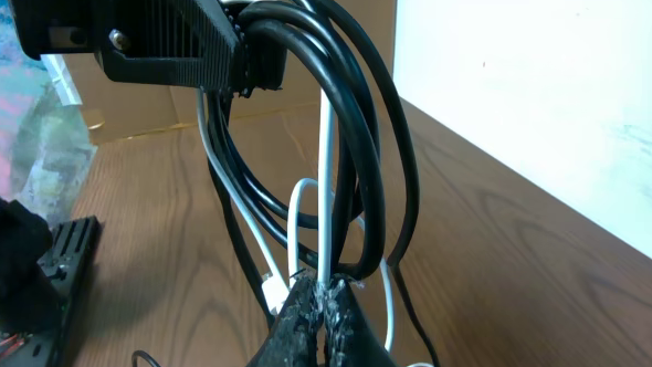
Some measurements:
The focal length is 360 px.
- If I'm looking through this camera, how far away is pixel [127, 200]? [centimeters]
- 65.6 centimeters
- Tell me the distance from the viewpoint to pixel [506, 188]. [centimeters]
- 63.2 centimeters
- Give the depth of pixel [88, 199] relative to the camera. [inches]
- 26.1 inches
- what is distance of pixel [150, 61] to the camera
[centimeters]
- 12.8 centimeters
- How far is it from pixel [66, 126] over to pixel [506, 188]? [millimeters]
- 970 millimeters
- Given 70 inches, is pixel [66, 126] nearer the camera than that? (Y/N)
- Y
